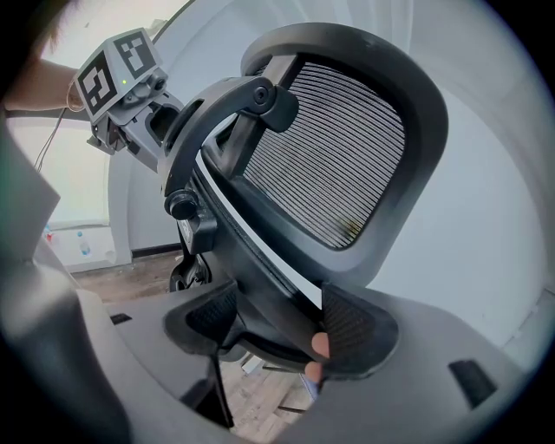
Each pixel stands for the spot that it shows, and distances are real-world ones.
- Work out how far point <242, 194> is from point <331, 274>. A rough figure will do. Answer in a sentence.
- A string stretched from point <242, 194> to point <331, 274> would measure 10 centimeters.
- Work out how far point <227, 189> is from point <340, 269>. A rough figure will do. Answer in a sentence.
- A string stretched from point <227, 189> to point <340, 269> would measure 12 centimeters.
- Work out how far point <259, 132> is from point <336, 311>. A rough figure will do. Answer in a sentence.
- A string stretched from point <259, 132> to point <336, 311> would measure 15 centimeters.
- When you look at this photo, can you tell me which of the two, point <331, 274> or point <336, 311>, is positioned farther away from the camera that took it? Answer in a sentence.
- In terms of distance to the camera, between point <331, 274> and point <336, 311> the larger belongs to point <331, 274>.
